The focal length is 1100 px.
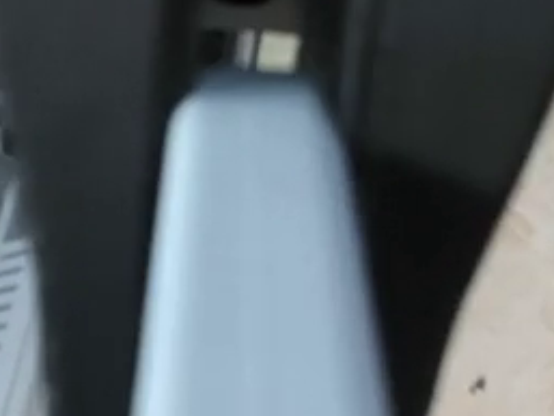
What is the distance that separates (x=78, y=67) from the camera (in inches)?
2.82

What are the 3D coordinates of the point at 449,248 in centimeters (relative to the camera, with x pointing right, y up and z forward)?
(1.2, -0.3, 7.5)

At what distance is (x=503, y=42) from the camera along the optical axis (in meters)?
0.072

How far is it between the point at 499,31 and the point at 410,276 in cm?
1.7

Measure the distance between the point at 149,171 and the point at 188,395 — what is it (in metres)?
0.026

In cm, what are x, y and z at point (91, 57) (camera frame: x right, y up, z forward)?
(-1.2, 1.0, 7.2)

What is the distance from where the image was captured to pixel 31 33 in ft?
0.232

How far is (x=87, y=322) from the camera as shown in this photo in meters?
0.075

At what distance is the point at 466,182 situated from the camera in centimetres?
7.4

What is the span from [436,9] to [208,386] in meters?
0.032

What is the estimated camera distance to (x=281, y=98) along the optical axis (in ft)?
0.242

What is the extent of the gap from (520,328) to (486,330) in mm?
12

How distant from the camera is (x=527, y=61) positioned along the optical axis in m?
0.073

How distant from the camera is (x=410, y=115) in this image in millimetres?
73

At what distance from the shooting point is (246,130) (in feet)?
0.233

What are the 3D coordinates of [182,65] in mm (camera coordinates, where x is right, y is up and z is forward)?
(-6, 10, 74)
